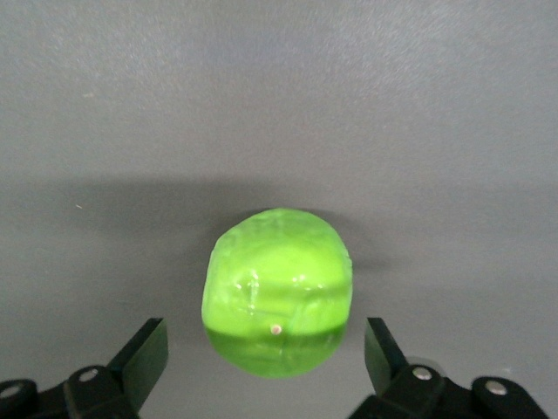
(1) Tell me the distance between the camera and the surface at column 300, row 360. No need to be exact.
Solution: 136 millimetres.
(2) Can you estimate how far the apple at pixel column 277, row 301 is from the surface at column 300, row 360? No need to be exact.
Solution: 29 millimetres.
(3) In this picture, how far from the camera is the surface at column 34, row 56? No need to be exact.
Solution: 169 millimetres.
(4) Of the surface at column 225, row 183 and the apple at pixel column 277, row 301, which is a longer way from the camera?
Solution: The surface at column 225, row 183.
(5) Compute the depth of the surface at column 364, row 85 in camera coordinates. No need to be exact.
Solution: 173 millimetres.
